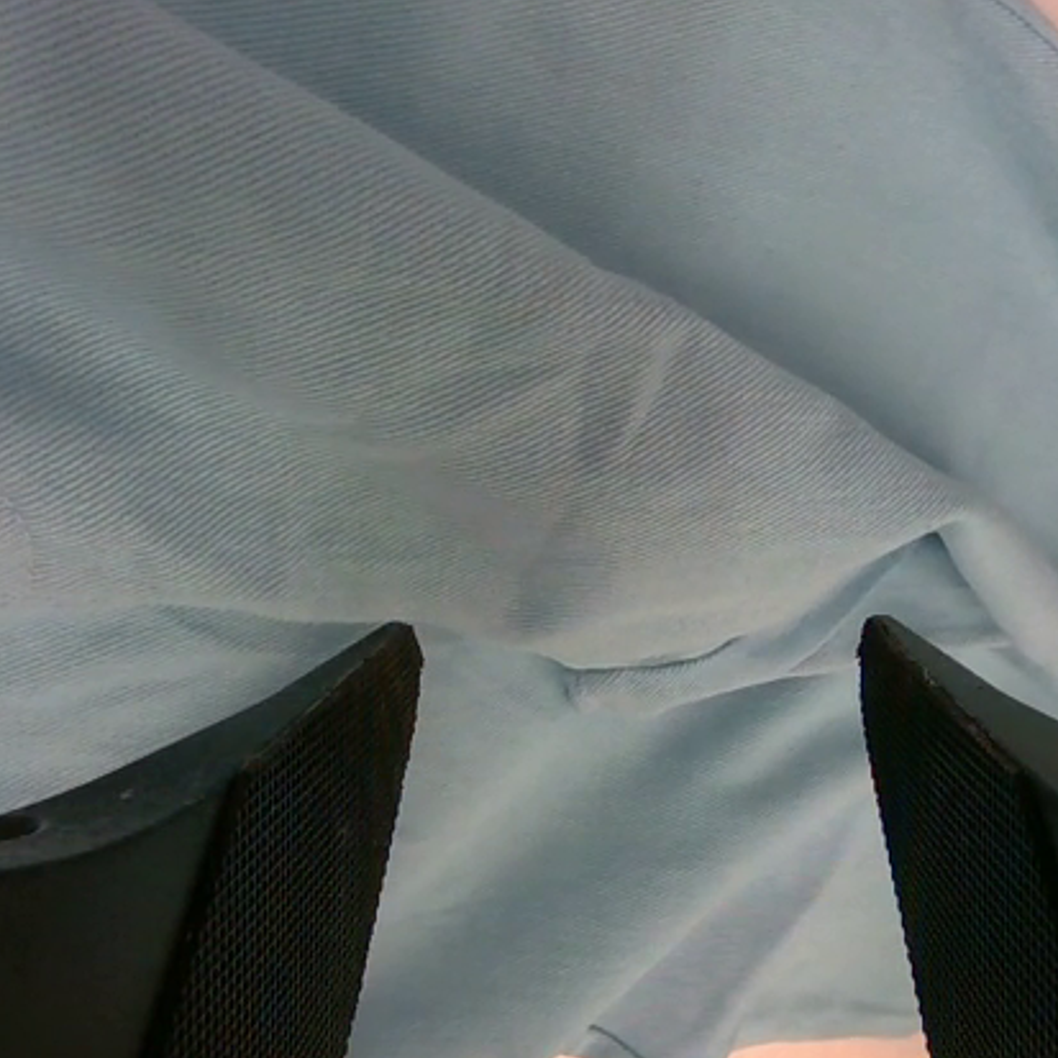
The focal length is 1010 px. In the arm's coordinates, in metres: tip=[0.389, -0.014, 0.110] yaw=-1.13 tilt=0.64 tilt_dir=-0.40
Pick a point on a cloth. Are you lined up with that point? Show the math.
Cloth: pixel (475, 254)
Spot straight below the gripper: (481, 491)
Gap right in the picture ≈ 0.001 m
Gap up in the picture ≈ 0.046 m
Picture right, in the arm's axes = (cos(yaw), sin(yaw)) = (cos(-1.13), sin(-1.13)) = (0.427, -0.904)
Picture up, in the arm's axes = (-sin(yaw), cos(yaw)) = (0.904, 0.427)
Move = gap right * picture right + gap up * picture up = 0.001 * (0.427, -0.904) + 0.046 * (0.904, 0.427) = (0.042, 0.019) m
Goal = tip + move = (0.389, -0.014) + (0.042, 0.019) = (0.431, 0.005) m
Length of the move = sqrt(0.042^2 + 0.019^2) = 0.046 m
Lined up (within 0.02 m)? 0.046 >= 0.02, so no
